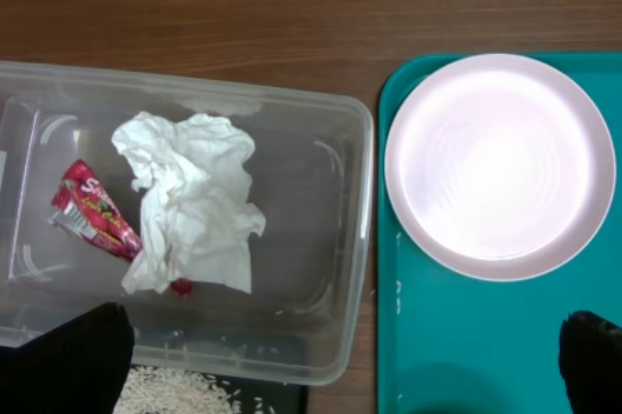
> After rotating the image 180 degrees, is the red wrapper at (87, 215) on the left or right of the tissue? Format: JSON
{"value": "right"}
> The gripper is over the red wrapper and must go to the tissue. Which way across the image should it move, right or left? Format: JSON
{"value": "right"}
